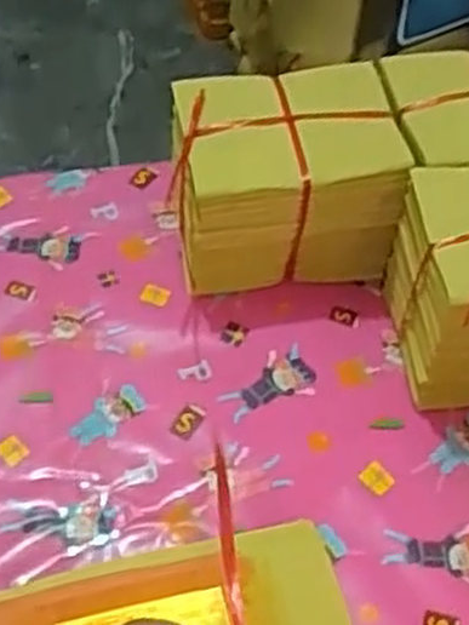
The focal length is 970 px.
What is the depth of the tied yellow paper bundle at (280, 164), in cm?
76.7
